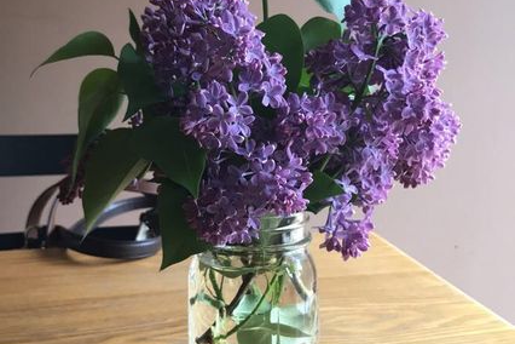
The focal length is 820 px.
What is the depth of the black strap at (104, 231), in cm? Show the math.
Edges: (25, 222), (160, 240)
True span ≈ 16.1 cm
Apparent span = √((160 − 25)² + (240 − 222)²) = 136 px
Depth = focal length × true span / apparent span = 820 × 16.1 / 136 = 97.1 cm
